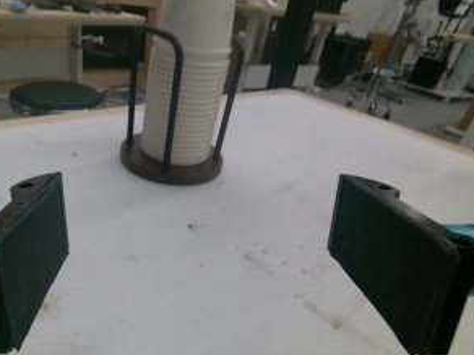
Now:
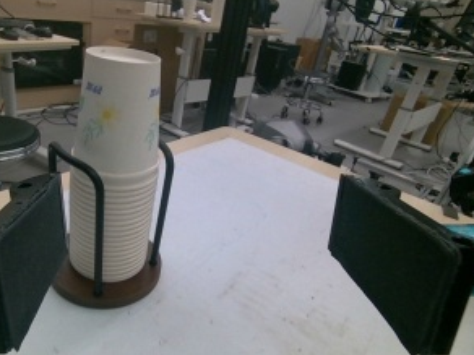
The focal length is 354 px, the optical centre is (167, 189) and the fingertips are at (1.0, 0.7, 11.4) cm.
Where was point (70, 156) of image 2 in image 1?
[156, 28]
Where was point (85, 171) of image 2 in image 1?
[168, 38]
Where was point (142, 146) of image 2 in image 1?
[218, 24]
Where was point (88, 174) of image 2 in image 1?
[171, 41]
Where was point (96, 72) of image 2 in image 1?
out of view
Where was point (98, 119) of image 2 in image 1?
out of view
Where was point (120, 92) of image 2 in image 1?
out of view
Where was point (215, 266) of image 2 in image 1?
[273, 172]
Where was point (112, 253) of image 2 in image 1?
[182, 133]
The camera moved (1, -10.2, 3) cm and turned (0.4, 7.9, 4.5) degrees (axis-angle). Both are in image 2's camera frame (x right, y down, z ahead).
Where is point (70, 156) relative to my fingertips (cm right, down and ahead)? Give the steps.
In image 1: (156, 28)
Lens distortion: small
Without the rotation = (156, 28) rotated by (-0.4, -7.9, -4.5) degrees = (94, 32)
Parallax in y = 32 - 156 = -124 px
Pixels from centre = 32 - 189 = -157 px
Depth = (focal length * move down - pixels from centre * move ahead) / parallax = (354 * (-10.2) - (-157) * 3) / (-124) = (-3610.8 - (-471)) / (-124) = -3139.8 / (-124) = 25.3 cm
Right of the camera = (x - centre x) * depth / focal length = (70 - 167) * 25.3 / 354 = -6.9 cm
Down from the camera = (y - centre y) * depth / focal length = (156 - 189) * 25.3 / 354 = -2.4 cm
From the fingertips = (right, down, depth) - fingertips = (-6.9, -2.4, 25.3) - (1.0, 0.7, 11.4) = (-7.9, -3.1, 13.9) cm
Would the fingertips close on that exact spot? no
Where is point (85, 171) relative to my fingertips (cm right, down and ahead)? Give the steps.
In image 1: (168, 38)
Lens distortion: small
Without the rotation = (168, 38) rotated by (-0.4, -7.9, -4.5) degrees = (107, 42)
Parallax in y = 42 - 171 = -129 px
Pixels from centre = 42 - 189 = -147 px
Depth = (focal length * move down - pixels from centre * move ahead) / parallax = (354 * (-10.2) - (-147) * 3) / (-129) = (-3610.8 - (-441)) / (-129) = -3169.8 / (-129) = 24.6 cm
Right of the camera = (x - centre x) * depth / focal length = (85 - 167) * 24.6 / 354 = -5.7 cm
Down from the camera = (y - centre y) * depth / focal length = (171 - 189) * 24.6 / 354 = -1.3 cm
From the fingertips = (right, down, depth) - fingertips = (-5.7, -1.3, 24.6) - (1.0, 0.7, 11.4) = (-6.7, -2.0, 13.2) cm
Would the fingertips close on that exact spot? no
